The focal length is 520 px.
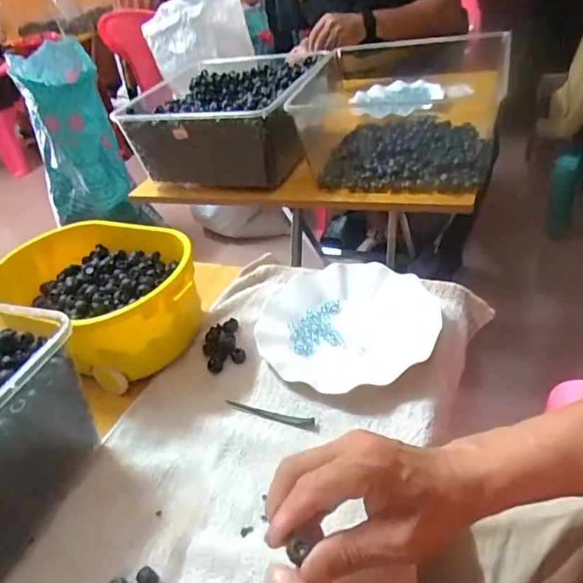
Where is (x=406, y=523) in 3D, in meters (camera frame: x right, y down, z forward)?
(0.067, 0.135, 0.304)

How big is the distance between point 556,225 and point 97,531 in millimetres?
1251

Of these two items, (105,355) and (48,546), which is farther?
(105,355)

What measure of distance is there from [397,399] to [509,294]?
1028 mm

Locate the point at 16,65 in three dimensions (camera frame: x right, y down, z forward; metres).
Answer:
(-0.805, -0.663, 1.530)

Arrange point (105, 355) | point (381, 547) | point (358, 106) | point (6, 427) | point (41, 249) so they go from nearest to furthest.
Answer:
point (381, 547)
point (6, 427)
point (105, 355)
point (41, 249)
point (358, 106)

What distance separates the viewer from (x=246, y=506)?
41.5 cm

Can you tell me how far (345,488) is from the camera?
11.96 inches

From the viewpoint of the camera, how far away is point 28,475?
1.272ft

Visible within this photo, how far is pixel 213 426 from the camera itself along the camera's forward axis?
1.564 feet

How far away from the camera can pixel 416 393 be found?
1.522ft

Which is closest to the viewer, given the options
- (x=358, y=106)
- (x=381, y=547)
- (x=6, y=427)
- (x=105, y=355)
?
(x=381, y=547)

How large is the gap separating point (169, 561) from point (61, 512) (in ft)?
0.334

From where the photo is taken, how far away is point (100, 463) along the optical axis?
465 millimetres

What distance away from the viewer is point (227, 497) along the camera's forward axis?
1.389 feet

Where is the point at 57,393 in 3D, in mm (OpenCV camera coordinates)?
(-184, 80, 411)

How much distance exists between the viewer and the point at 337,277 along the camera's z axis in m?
0.605

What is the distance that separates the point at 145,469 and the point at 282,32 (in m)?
1.497

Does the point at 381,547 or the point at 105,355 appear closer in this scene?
the point at 381,547

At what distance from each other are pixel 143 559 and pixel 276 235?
1414 millimetres

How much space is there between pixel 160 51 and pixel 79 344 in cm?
122.4

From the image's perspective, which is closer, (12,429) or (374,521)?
(374,521)

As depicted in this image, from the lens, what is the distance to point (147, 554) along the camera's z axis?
396mm
